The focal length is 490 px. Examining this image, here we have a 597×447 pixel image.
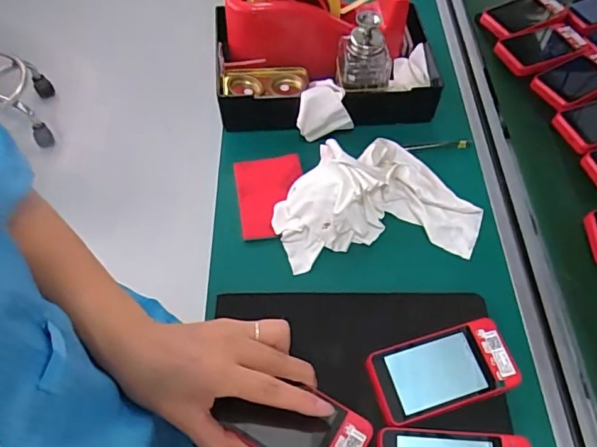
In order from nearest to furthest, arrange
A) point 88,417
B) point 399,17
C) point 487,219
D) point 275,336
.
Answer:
point 88,417 → point 275,336 → point 487,219 → point 399,17

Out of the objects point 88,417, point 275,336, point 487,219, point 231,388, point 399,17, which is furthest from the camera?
point 399,17

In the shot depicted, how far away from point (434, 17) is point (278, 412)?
1.905 feet

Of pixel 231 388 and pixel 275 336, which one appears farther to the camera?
pixel 275 336

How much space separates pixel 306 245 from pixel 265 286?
0.059 meters

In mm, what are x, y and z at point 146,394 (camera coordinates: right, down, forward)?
(-109, 124, 363)

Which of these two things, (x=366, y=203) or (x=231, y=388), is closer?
(x=231, y=388)

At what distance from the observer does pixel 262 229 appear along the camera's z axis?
498 mm

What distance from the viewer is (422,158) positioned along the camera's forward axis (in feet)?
1.797

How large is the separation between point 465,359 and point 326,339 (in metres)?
0.119

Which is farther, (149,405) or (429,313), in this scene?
(429,313)

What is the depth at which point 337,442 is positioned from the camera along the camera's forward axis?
370 millimetres

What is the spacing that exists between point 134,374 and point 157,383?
18 mm

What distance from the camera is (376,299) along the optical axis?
45.6 centimetres

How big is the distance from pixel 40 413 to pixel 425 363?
27.7cm

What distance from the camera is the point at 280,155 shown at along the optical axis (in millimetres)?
550

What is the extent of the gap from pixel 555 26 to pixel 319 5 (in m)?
0.379

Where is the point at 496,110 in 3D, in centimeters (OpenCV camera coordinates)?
(25.6, -14.7, 61.8)

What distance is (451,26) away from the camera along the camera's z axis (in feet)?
2.276

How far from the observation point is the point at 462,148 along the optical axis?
564 millimetres

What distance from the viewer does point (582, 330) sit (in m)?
0.481

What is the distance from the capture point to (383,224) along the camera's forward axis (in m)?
0.505

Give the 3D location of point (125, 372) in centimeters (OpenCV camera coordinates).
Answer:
(-12.3, 10.7, 36.1)
